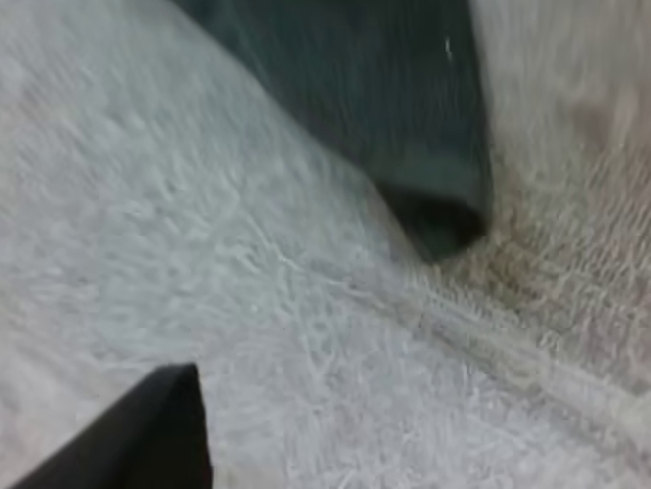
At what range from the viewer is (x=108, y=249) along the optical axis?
283 mm

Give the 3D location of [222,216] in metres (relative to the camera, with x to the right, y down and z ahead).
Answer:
(-0.032, -0.009, 0.275)

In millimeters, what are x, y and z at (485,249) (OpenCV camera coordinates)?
(48, 2, 258)

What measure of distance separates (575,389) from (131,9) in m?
0.180

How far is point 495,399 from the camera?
0.848 ft

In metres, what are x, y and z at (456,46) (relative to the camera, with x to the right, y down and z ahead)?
(0.039, -0.059, 0.257)

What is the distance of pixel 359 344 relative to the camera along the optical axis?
0.875 feet

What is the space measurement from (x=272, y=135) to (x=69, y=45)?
72 millimetres

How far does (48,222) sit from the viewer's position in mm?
288

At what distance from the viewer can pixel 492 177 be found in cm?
25.8

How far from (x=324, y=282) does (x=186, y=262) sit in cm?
4.4

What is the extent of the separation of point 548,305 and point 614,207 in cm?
3.4

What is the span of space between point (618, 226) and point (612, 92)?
0.039m

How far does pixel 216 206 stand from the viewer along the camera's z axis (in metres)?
0.276

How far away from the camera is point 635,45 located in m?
0.249

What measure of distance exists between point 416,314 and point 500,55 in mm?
82

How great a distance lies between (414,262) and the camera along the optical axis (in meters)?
0.263

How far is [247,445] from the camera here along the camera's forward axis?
0.901 ft
